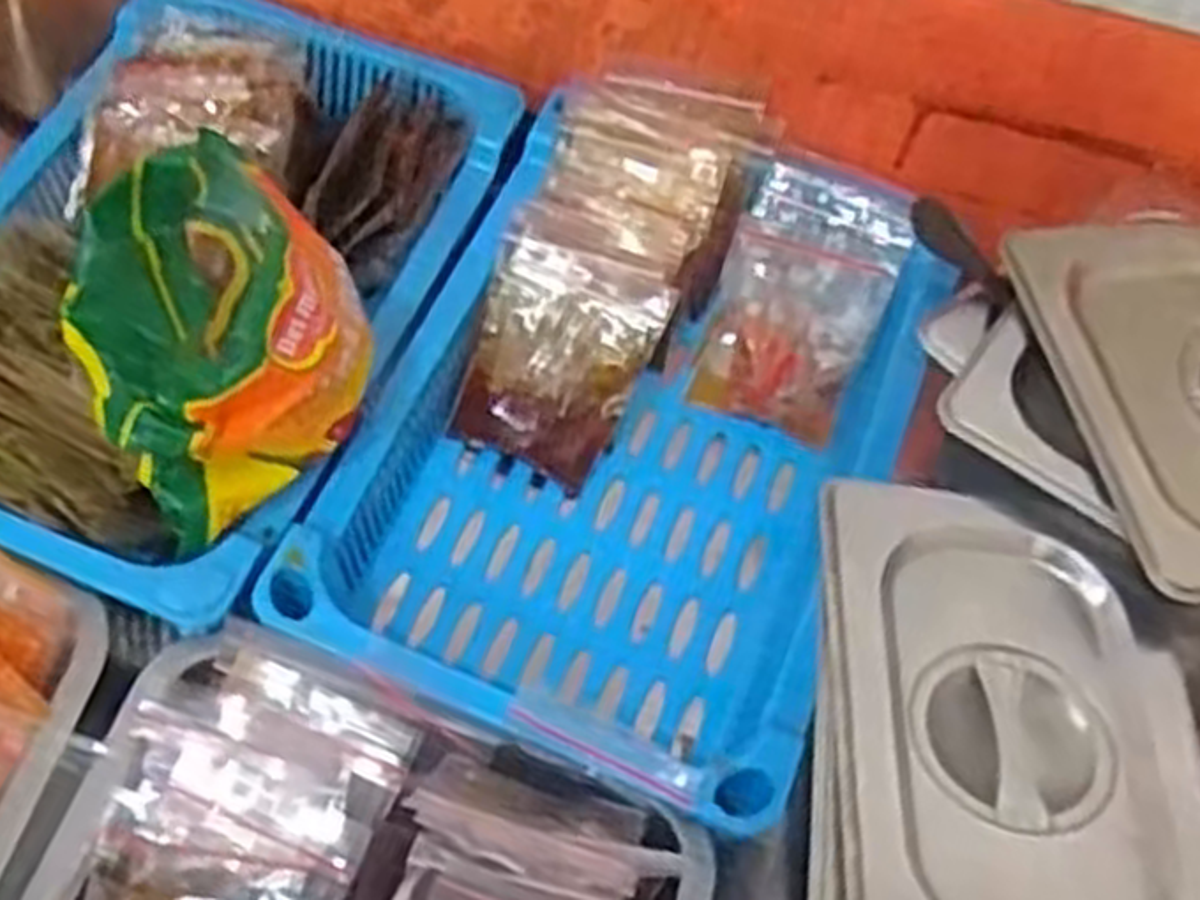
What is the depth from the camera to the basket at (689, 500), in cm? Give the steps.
Edges: (905, 195), (633, 786)
Actual size across the view ≈ 27.0 cm
Size in the image = sqrt((905 - 633)^2 + (786 - 195)^2) = 651 px
Focal length ≈ 1380 px
Distance = focal length * actual size / size in the image = 1380 * 27.0 / 651 = 57.2 cm
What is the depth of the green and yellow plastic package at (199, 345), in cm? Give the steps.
Edges: (118, 177), (302, 473)
Actual size across the view ≈ 12.7 cm
Size in the image = sqrt((302 - 118)^2 + (473 - 177)^2) = 349 px
Distance = focal length * actual size / size in the image = 1380 * 12.7 / 349 = 50.2 cm
